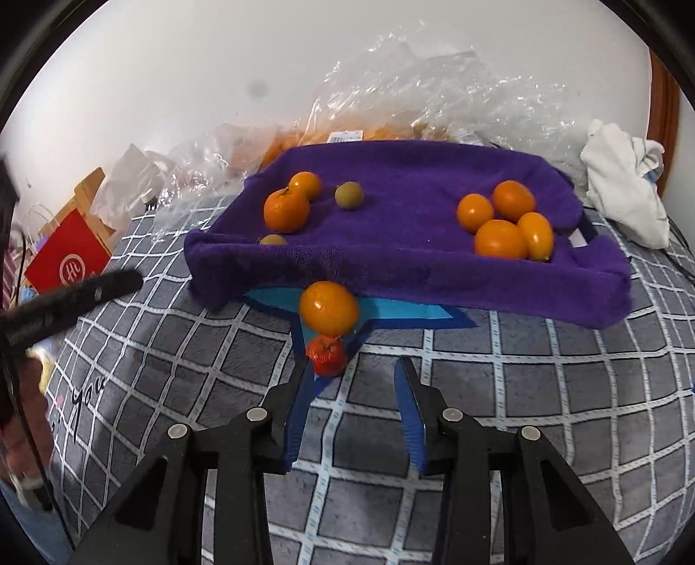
Of point [501, 390] and point [168, 335], the more distant from the viewpoint is point [168, 335].
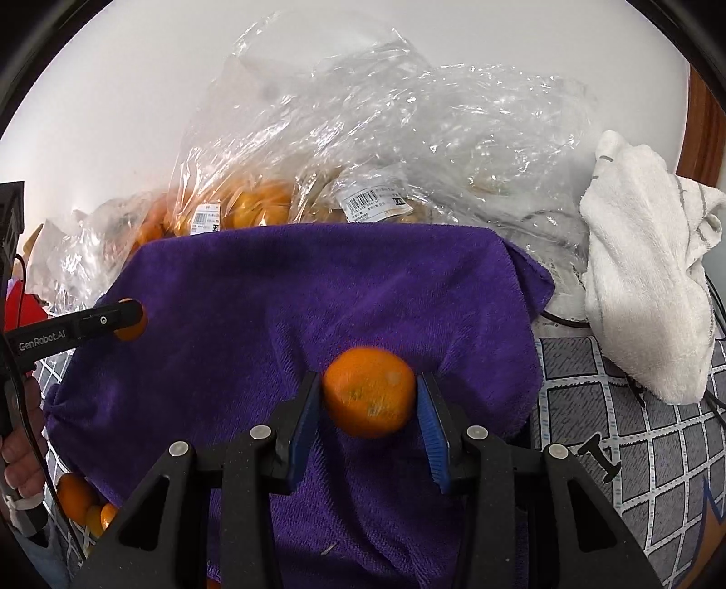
Of point [356, 493] and point [552, 124], the more distant from the viewpoint is point [552, 124].
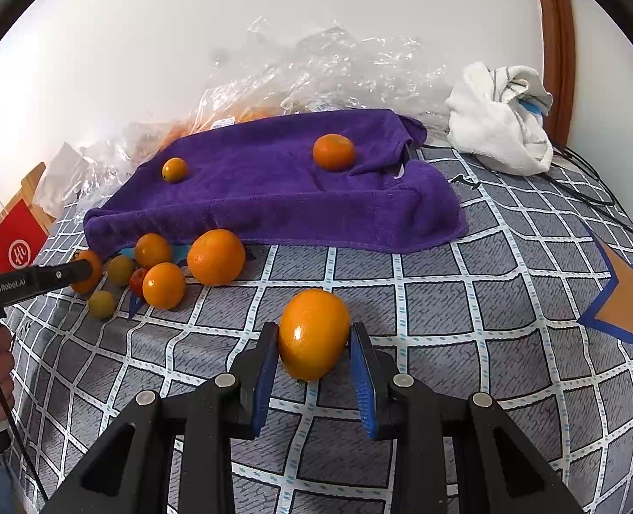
Of point [154, 90] and point [348, 334], the more distant from the viewpoint is point [154, 90].
